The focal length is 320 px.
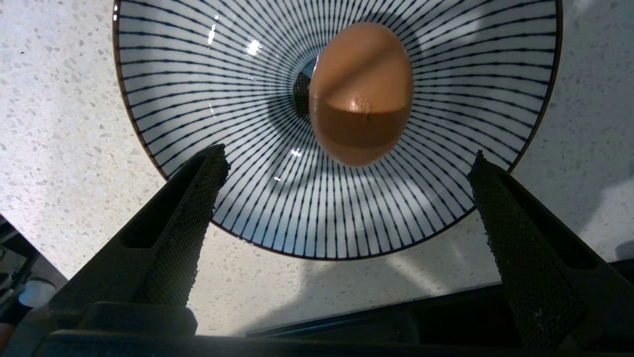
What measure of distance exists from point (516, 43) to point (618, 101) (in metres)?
0.074

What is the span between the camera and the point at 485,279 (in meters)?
0.222

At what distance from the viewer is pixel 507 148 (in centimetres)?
14.3

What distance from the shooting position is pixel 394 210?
0.175 metres

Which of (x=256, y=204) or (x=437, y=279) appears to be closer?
(x=256, y=204)

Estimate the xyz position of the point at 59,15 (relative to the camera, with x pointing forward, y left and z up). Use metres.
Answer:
(0.149, 0.119, 0.077)

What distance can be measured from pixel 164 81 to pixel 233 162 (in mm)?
50

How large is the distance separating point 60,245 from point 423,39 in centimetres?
26.6

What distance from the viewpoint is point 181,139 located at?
0.157 metres

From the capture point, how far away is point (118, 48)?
0.413 feet

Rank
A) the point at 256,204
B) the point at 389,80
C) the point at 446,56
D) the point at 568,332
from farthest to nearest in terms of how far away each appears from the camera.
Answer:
the point at 256,204 → the point at 446,56 → the point at 389,80 → the point at 568,332

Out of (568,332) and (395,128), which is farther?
(395,128)

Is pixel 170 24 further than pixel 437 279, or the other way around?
pixel 437 279

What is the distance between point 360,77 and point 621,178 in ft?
0.569

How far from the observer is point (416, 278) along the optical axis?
0.224 m

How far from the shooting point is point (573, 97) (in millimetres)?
157

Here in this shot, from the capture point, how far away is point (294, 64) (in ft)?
0.485

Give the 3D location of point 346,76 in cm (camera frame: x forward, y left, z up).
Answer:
(11.4, -1.1, 3.6)

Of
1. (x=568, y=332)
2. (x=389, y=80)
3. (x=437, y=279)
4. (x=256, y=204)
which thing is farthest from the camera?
(x=437, y=279)

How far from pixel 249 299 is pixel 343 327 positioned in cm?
7.5

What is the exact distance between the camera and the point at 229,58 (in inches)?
5.75

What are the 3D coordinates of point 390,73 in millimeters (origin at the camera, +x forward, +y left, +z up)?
(111, -26, 37)
